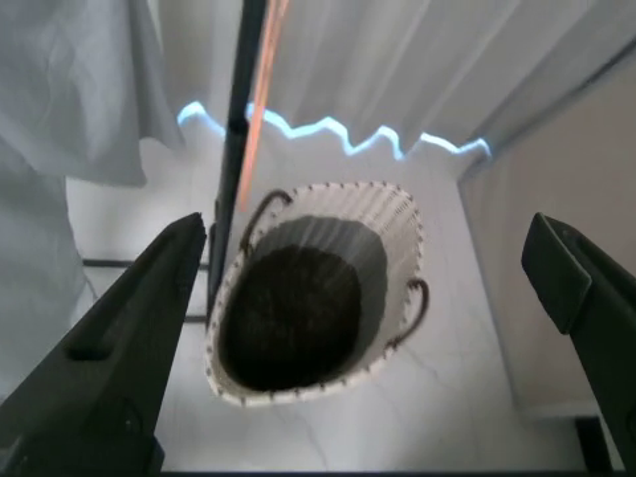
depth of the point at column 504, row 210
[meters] Approximately 1.386 meters.
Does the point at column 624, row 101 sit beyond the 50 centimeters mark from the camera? Yes.
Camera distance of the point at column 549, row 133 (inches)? Approximately 50.2 inches.
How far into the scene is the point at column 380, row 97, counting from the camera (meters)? Approximately 1.289 meters.
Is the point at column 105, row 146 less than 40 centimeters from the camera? No.
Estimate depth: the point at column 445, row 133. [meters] Approximately 1.510 meters.
